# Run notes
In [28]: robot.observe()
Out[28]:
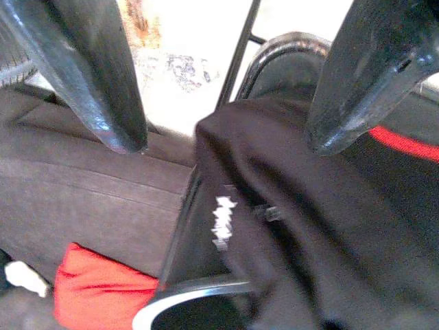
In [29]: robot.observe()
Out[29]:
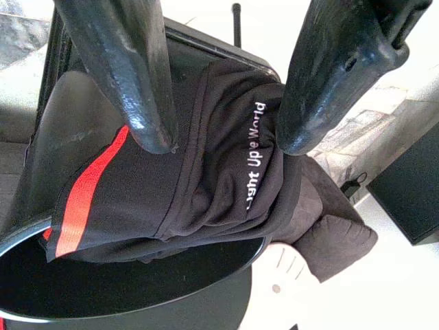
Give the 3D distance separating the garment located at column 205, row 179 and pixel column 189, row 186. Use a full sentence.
The distance from the garment located at column 205, row 179 to pixel column 189, row 186 is 1.4 centimetres.
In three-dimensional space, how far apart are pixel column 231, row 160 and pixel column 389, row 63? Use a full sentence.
Going straight from pixel column 231, row 160 to pixel column 389, row 63 covers 13.8 centimetres.
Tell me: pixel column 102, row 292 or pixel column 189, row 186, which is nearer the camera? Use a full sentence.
Depth-wise, of pixel column 102, row 292 and pixel column 189, row 186, the nearer is pixel column 189, row 186.
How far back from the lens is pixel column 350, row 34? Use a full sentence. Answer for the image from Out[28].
From where the picture was taken, pixel column 350, row 34 is about 6.9 centimetres away.
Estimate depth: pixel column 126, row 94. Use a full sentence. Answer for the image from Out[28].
Pixel column 126, row 94 lies at roughly 7.8 centimetres from the camera.
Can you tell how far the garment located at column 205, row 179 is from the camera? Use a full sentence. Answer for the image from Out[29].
The range from the camera to the garment located at column 205, row 179 is 19.5 centimetres.
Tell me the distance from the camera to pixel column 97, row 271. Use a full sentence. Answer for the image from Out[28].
The range from the camera to pixel column 97, row 271 is 65.0 centimetres.
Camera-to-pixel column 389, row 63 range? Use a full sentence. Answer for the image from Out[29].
As far as I can tell, pixel column 389, row 63 is 5.9 centimetres from the camera.
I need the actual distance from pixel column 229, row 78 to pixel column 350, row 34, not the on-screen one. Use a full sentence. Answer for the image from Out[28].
Measured in 3D, the distance from pixel column 229, row 78 to pixel column 350, row 34 is 43.6 centimetres.
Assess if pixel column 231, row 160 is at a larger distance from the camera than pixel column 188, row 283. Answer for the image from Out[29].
No
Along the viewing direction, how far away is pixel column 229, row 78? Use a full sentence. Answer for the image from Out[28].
The camera sees pixel column 229, row 78 at a depth of 48.7 centimetres.
